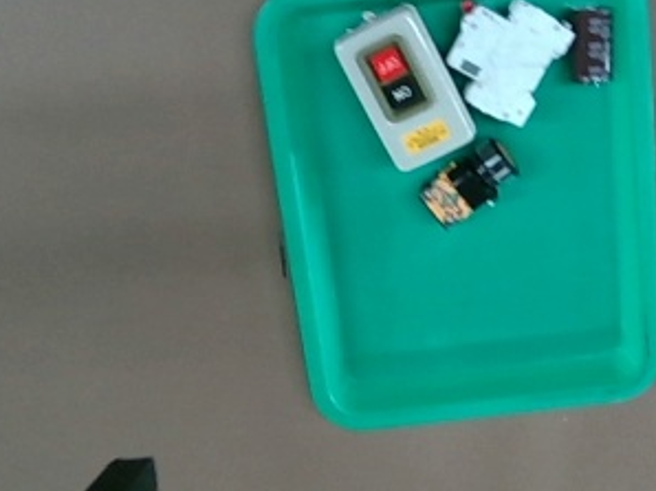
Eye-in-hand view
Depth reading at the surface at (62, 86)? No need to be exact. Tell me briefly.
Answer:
62cm from the camera.
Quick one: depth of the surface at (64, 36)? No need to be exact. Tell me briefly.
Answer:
Maybe 61cm.
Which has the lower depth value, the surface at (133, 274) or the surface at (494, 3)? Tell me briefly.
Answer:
The surface at (494, 3) sits closer.
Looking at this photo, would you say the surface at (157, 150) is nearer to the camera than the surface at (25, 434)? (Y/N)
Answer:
Y
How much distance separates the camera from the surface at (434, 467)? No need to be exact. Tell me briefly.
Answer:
The surface at (434, 467) sits about 71cm away.
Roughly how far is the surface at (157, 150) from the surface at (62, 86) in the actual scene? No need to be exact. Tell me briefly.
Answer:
~8cm
